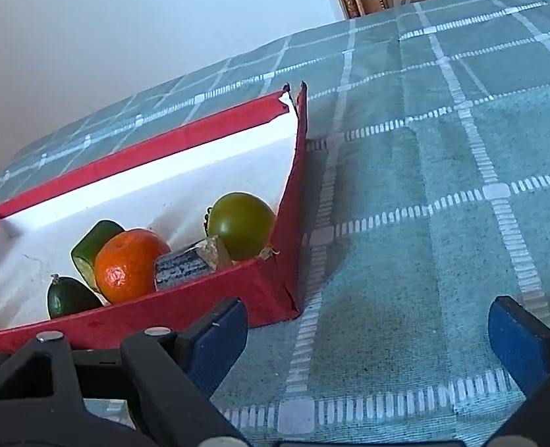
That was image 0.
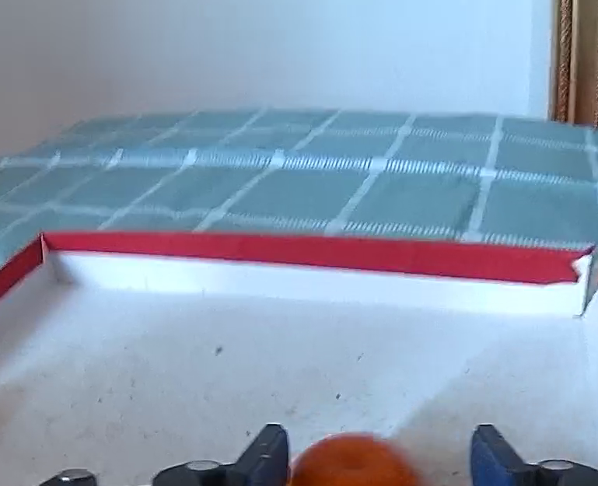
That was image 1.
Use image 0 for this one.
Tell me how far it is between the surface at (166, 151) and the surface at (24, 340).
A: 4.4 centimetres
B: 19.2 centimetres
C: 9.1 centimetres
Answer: B: 19.2 centimetres
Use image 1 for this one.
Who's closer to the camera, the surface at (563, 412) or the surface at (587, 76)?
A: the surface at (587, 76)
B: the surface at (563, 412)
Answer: B: the surface at (563, 412)
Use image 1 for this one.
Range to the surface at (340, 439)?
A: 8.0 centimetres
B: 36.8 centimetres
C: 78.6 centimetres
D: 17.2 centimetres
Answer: D: 17.2 centimetres
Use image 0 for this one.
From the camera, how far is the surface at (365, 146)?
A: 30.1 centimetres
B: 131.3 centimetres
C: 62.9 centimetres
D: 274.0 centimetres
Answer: A: 30.1 centimetres
